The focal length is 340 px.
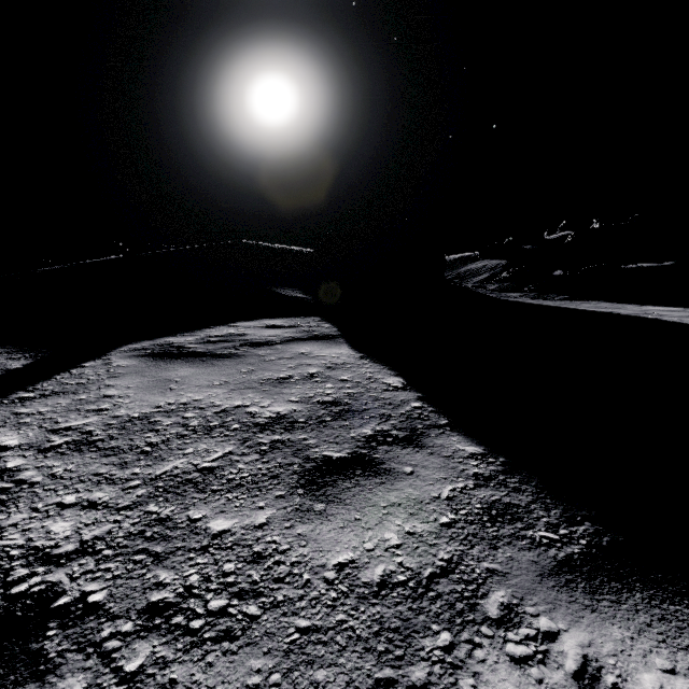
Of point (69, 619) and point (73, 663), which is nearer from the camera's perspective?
point (73, 663)

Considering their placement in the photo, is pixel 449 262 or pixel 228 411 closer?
pixel 228 411

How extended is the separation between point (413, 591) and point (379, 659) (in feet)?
0.75

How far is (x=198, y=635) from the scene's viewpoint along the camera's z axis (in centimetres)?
96

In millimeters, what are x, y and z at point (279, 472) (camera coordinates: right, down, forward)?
(-322, 631, 1703)

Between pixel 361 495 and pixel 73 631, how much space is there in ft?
3.34

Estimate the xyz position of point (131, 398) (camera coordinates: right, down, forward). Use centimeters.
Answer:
(-161, 41, 261)

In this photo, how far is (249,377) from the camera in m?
3.09

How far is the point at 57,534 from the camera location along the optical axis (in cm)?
132

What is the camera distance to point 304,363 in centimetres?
351

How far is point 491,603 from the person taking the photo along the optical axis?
1.04 m

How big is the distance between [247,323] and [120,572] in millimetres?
4954

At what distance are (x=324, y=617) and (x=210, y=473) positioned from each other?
927mm

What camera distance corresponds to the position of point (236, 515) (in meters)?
1.42

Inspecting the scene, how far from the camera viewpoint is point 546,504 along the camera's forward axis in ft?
4.79

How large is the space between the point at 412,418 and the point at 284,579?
135 centimetres

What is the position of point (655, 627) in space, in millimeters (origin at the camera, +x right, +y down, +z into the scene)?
(868, 789, 962)

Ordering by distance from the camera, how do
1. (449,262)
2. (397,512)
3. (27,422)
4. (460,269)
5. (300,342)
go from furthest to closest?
(449,262) > (460,269) > (300,342) > (27,422) > (397,512)

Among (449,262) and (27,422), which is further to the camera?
(449,262)

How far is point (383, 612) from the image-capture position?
3.35 ft

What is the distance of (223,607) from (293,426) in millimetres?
1162

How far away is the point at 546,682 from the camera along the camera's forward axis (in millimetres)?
842

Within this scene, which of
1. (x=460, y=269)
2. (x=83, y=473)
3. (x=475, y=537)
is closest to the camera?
(x=475, y=537)
